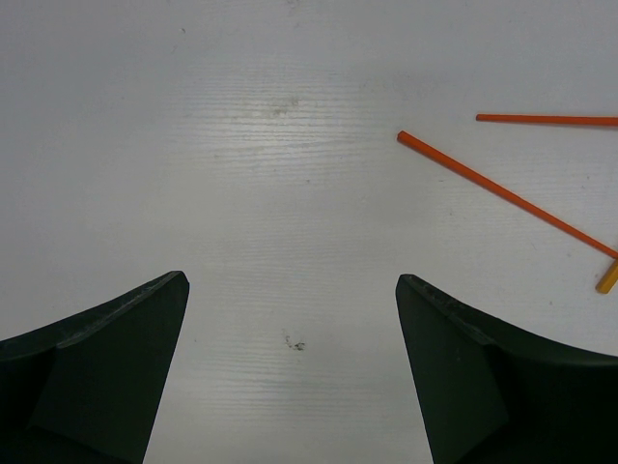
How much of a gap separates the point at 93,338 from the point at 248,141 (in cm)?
23.3

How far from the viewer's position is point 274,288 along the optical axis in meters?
0.30

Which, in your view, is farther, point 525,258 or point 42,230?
point 42,230

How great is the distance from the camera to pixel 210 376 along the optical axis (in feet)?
0.99

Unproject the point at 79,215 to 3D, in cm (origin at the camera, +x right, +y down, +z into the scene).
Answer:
(-18.5, -1.9, 30.7)

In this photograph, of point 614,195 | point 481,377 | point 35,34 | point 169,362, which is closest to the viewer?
point 481,377

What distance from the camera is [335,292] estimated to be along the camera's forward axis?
0.29m

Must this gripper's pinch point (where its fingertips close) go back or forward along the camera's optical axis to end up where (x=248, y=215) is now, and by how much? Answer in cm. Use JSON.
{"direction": "forward", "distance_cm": 14.8}

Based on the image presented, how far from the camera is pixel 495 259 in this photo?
0.28 m

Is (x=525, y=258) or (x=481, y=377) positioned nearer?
(x=481, y=377)

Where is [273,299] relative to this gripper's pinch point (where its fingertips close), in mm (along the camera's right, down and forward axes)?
(-19, 31, 148)

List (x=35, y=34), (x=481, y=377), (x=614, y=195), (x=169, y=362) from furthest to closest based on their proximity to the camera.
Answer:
(x=35, y=34), (x=614, y=195), (x=169, y=362), (x=481, y=377)

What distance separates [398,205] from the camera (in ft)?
0.95

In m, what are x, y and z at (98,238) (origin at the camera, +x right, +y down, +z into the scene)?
(-0.169, 0.000, 0.306)

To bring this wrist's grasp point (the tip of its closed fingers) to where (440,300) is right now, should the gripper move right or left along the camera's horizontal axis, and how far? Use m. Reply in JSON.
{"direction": "right", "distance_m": 0.046}

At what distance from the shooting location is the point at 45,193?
0.31 metres

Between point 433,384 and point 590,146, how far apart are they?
0.881ft

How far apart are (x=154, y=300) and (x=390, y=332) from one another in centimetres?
21.4

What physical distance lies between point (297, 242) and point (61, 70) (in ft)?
0.79

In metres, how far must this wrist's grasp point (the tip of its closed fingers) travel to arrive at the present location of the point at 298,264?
0.15

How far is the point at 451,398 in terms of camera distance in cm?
9.7

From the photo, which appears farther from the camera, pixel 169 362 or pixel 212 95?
pixel 212 95

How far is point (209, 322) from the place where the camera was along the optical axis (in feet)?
0.99

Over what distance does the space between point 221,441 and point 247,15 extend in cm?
34.0

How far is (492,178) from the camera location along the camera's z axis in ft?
0.93

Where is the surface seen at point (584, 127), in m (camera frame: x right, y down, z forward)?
(0.210, -0.083, 0.279)

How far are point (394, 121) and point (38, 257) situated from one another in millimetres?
310
